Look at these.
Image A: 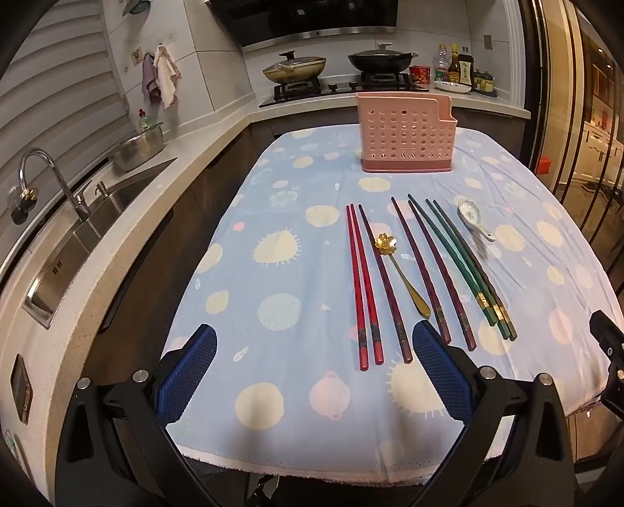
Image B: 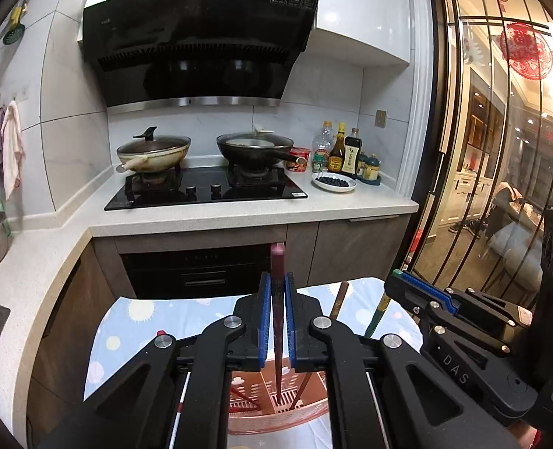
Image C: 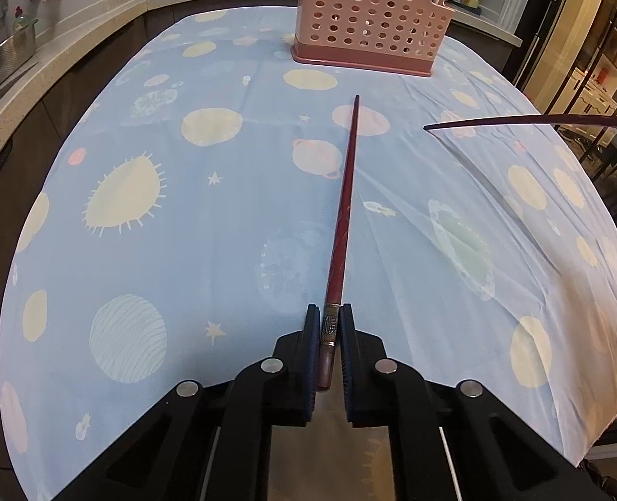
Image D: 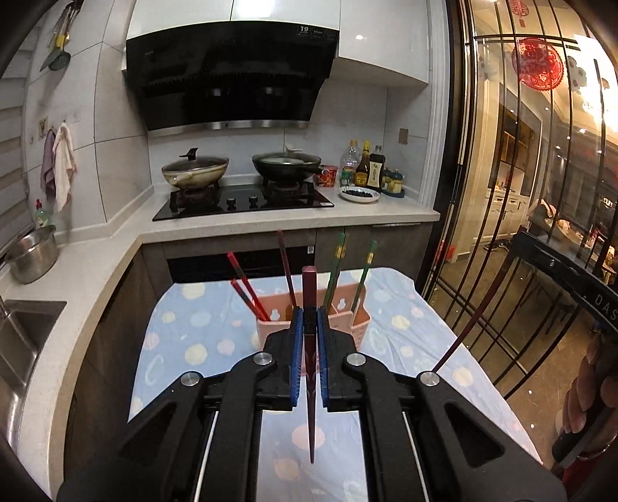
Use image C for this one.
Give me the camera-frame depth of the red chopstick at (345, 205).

16.0 centimetres.

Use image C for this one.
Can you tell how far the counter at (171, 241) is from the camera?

14.1 centimetres.

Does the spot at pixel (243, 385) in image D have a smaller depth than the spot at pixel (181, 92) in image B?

Yes.

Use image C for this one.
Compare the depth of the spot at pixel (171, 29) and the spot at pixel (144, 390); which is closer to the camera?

The spot at pixel (144, 390).

